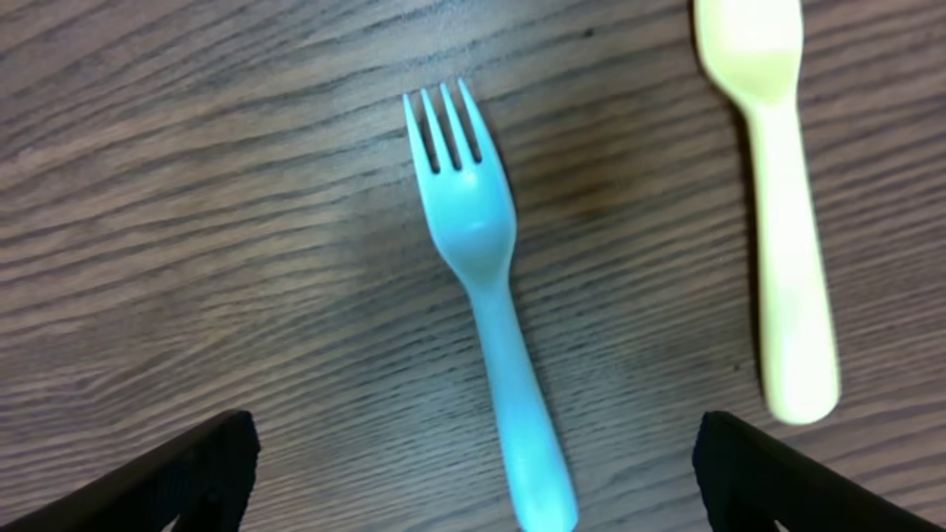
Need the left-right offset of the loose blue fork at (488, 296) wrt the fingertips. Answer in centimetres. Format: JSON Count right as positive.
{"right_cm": 0.5}

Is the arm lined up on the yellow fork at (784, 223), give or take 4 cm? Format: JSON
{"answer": false}

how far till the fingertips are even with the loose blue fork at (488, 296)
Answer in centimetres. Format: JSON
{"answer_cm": 5.1}

